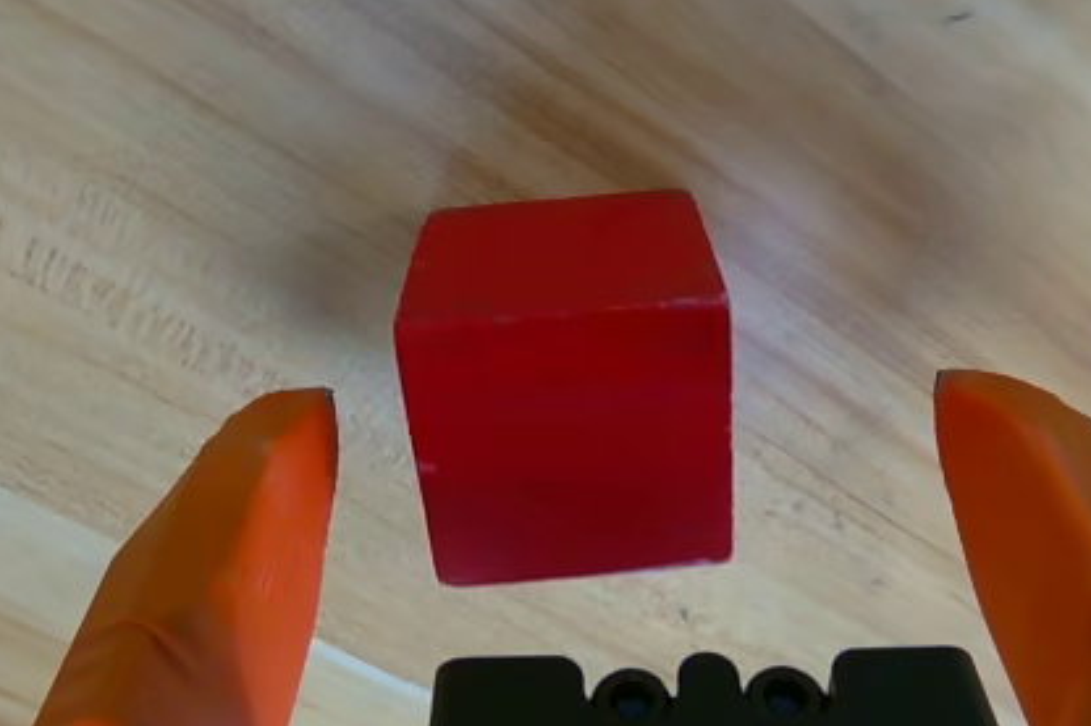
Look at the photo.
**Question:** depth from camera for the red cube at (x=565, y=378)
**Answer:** The distance between the camera and the red cube at (x=565, y=378) comes out to 4.8 inches.

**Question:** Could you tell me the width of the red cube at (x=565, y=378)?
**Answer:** Edge to edge, the red cube at (x=565, y=378) spans 1.5 inches.

